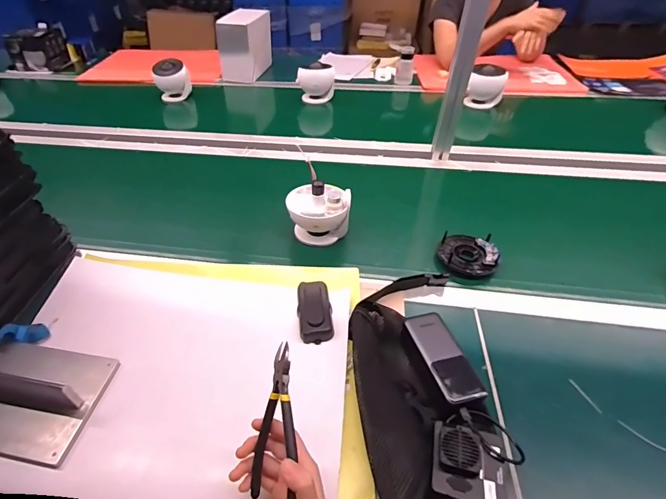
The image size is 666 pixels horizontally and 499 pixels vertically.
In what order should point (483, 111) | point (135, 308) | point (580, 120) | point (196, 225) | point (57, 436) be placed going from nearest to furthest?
point (57, 436), point (135, 308), point (196, 225), point (483, 111), point (580, 120)

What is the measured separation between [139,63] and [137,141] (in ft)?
2.518

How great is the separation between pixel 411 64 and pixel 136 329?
122.8cm

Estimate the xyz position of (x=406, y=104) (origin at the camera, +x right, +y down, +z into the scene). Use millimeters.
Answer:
(265, -541, 1437)

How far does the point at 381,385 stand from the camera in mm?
493

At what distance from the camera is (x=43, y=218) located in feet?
1.929

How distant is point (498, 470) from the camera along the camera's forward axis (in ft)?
1.373

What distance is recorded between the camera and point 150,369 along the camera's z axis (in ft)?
1.690

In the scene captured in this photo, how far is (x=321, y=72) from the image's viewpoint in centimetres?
120.4

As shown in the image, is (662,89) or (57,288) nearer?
(57,288)

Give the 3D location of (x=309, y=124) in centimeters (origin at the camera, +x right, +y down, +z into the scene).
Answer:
(-8.7, -43.1, 130.0)

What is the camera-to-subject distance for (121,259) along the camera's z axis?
673 mm

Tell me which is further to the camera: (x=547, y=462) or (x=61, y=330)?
(x=61, y=330)

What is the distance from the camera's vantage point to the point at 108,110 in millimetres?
1356

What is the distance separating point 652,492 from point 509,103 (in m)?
1.340

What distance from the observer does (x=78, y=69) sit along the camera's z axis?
1532 mm

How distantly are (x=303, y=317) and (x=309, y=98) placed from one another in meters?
0.935

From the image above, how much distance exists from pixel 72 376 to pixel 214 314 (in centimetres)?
20.9

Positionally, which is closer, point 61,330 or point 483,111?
point 61,330

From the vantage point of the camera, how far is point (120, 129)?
103.6 cm

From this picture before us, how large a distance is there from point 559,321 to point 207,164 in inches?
31.98

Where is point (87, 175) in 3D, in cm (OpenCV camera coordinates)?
(-47.5, -14.4, 68.3)

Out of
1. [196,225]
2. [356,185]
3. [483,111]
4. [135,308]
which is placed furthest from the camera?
[483,111]
